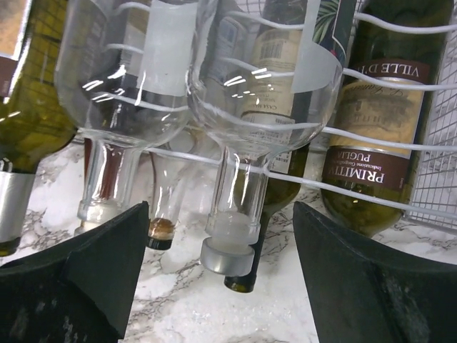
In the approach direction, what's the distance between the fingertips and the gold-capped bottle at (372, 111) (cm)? Close to 9.9 cm.
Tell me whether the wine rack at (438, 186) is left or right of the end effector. My answer: right.
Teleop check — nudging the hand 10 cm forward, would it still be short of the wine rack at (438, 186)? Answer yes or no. No
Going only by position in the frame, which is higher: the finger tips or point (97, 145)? Point (97, 145) is higher in the frame.
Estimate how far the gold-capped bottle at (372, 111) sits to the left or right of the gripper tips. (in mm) It's 119 mm to the right.
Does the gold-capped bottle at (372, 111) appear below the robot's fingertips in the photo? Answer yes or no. No.
